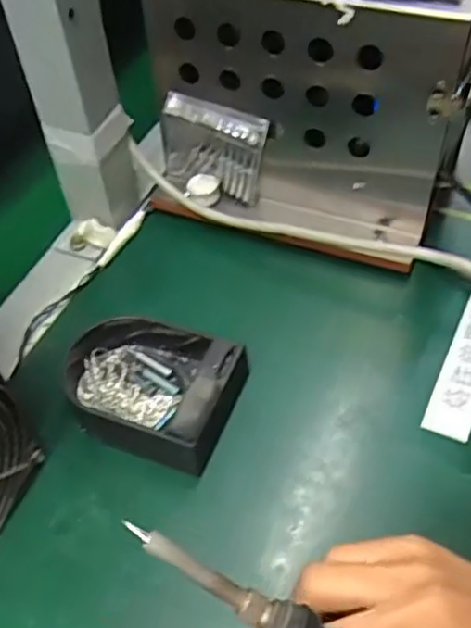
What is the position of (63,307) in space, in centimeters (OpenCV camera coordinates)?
(-12.0, -0.4, 45.5)

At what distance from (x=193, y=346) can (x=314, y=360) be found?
0.268 ft

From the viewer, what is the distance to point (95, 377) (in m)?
0.400

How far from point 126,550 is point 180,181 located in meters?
0.282

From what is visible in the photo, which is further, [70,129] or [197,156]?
[197,156]

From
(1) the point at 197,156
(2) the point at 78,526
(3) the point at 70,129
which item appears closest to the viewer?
(2) the point at 78,526

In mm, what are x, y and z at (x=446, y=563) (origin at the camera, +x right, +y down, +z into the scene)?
(91, 108, 285)

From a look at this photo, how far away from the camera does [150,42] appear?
1.463 ft

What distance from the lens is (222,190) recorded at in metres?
0.498

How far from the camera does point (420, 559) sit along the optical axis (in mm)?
280

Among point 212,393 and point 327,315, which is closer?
point 212,393

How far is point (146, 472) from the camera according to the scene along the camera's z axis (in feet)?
1.208

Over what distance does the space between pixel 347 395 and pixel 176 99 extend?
0.231 metres

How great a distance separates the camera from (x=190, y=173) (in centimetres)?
49.9

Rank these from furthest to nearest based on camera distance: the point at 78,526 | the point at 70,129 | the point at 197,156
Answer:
the point at 197,156, the point at 70,129, the point at 78,526

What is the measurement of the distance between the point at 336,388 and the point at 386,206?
153mm

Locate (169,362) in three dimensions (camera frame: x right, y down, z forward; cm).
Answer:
(-4.1, 3.0, 40.9)

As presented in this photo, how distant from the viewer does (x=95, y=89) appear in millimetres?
429

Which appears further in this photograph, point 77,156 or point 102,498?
point 77,156

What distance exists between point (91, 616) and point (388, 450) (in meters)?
0.183

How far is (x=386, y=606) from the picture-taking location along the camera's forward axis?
0.266m

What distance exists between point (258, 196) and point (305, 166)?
44mm

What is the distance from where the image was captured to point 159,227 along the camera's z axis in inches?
20.12
